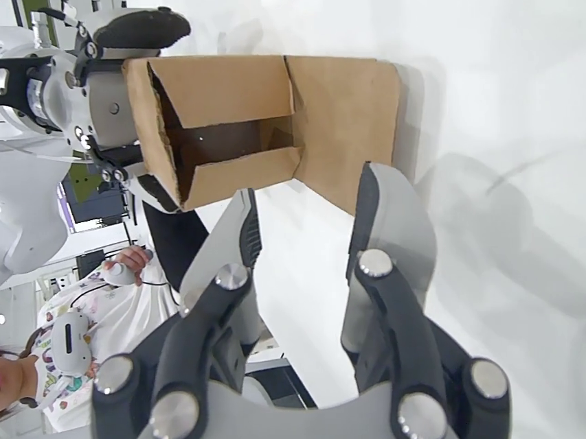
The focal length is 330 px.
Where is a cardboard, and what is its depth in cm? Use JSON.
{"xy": [210, 102], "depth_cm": 16.8}
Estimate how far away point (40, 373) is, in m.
0.74
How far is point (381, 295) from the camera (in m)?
0.08
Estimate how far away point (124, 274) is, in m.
0.79
